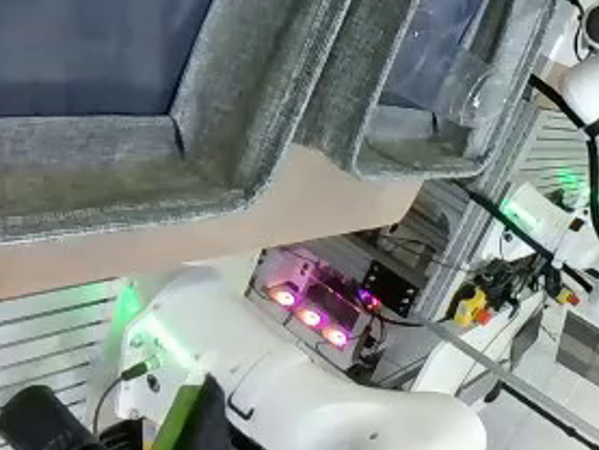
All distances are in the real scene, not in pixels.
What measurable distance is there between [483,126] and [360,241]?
1226mm

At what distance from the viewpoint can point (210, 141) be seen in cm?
54.2

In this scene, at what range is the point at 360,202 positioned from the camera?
84.8cm

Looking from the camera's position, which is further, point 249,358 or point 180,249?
point 249,358

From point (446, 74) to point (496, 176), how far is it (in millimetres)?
1018

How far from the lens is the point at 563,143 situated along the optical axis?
207.2cm

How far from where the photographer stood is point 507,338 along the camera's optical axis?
2.497 metres

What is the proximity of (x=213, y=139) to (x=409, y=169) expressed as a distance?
0.750 feet

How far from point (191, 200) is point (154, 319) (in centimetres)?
40.9

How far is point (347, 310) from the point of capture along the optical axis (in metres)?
2.526

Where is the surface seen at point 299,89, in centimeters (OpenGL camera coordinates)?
(-0.1, 8.8, -50.8)

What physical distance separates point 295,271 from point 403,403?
1845 mm

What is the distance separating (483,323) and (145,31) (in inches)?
69.12

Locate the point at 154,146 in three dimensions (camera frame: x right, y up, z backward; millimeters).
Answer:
(-99, 53, -529)

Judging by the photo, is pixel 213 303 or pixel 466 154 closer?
pixel 466 154

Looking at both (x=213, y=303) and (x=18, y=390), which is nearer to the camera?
(x=18, y=390)

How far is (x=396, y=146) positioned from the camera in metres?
0.773

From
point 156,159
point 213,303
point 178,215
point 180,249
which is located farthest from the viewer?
point 213,303

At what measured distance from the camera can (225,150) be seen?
0.538 m

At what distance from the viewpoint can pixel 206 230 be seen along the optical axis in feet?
2.143

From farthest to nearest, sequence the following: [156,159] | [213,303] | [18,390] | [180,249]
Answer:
[213,303] > [18,390] > [180,249] > [156,159]

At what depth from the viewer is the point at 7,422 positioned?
792 millimetres

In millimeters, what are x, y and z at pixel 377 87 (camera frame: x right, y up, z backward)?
(57, 102, -575)
